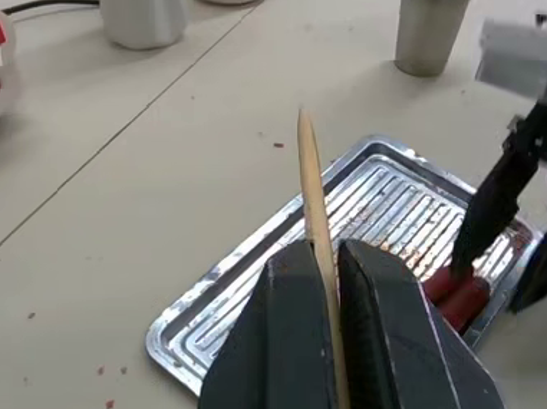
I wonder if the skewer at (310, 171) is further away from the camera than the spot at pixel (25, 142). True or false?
false
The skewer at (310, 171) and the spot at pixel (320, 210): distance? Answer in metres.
0.026 metres
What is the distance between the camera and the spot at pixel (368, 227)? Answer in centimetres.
35.6 centimetres
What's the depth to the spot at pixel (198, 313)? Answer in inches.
12.2 inches
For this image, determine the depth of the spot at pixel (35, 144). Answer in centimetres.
42.4 centimetres
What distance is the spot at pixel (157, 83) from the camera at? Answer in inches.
19.2 inches
